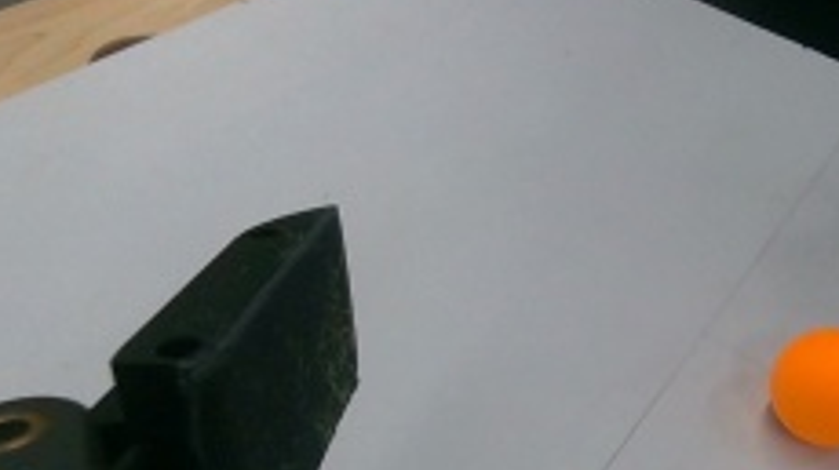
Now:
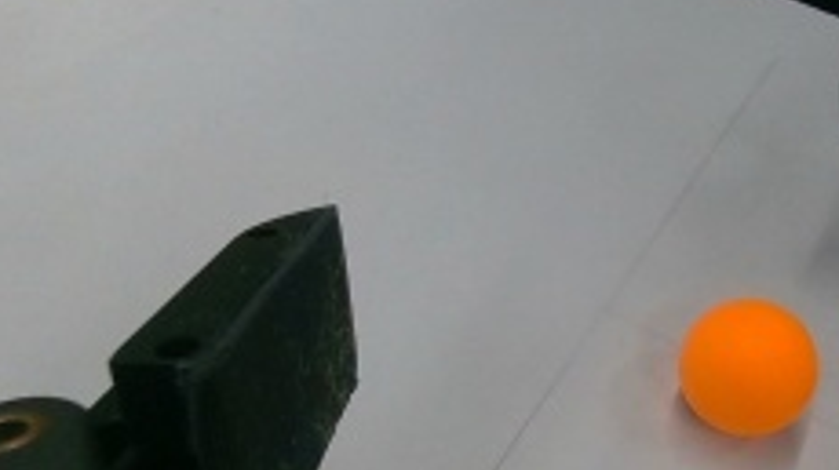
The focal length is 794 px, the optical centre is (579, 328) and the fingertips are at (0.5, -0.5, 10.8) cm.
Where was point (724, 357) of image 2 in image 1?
[809, 377]
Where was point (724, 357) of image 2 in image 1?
[809, 377]
